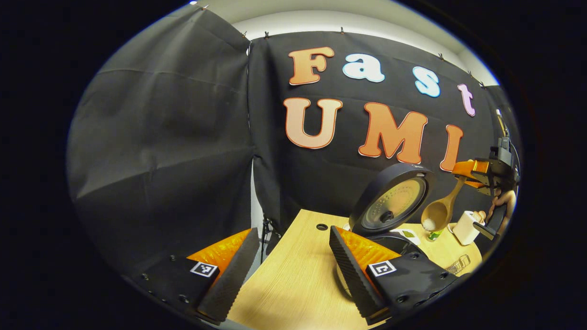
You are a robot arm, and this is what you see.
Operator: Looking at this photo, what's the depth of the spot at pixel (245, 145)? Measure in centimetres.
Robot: Around 89.3 centimetres
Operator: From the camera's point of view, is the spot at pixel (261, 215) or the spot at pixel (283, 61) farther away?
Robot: The spot at pixel (261, 215)
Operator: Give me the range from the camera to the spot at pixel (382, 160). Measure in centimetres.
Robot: Around 68.1 centimetres
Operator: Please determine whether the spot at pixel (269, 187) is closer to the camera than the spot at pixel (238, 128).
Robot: No
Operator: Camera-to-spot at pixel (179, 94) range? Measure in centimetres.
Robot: Around 39.7 centimetres
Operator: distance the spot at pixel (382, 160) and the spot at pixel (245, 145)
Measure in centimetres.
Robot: Around 78.2 centimetres
